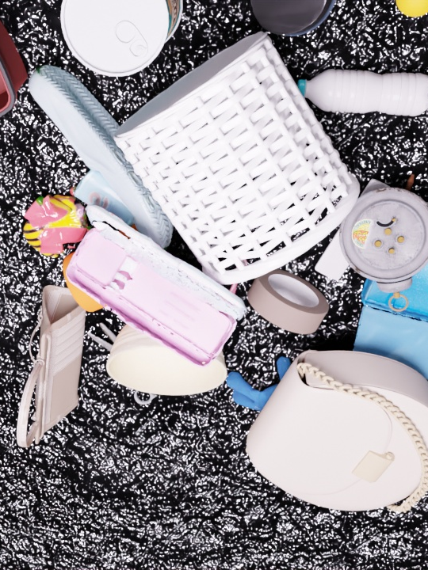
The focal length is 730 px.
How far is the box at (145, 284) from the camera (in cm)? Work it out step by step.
Opposite edges: (80, 242), (228, 340)
Physical size across the view ≈ 19.2 cm
Size in pixels = √((228 − 80)² + (340 − 242)²) = 178 px
Distance = focal length × physical size ÷ size in pixels = 730 × 19.2 ÷ 178 = 78.7 cm
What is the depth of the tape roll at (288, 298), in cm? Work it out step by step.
Opposite edges: (253, 280), (322, 321)
Physical size across the view ≈ 9.6 cm
Size in pixels = √((322 − 253)² + (321 − 280)²) = 80 px
Distance = focal length × physical size ÷ size in pixels = 730 × 9.6 ÷ 80 = 87.6 cm
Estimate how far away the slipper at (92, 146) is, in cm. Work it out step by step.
Opposite edges: (40, 67), (171, 239)
Physical size across the view ≈ 24.6 cm
Size in pixels = √((171 − 40)² + (239 − 67)²) = 216 px
Distance = focal length × physical size ÷ size in pixels = 730 × 24.6 ÷ 216 = 83.1 cm
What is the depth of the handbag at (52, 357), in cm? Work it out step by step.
Opposite edges: (63, 286), (32, 445)
Physical size across the view ≈ 20.3 cm
Size in pixels = √((63 − 32)² + (445 − 286)²) = 162 px
Distance = focal length × physical size ÷ size in pixels = 730 × 20.3 ÷ 162 = 91.5 cm
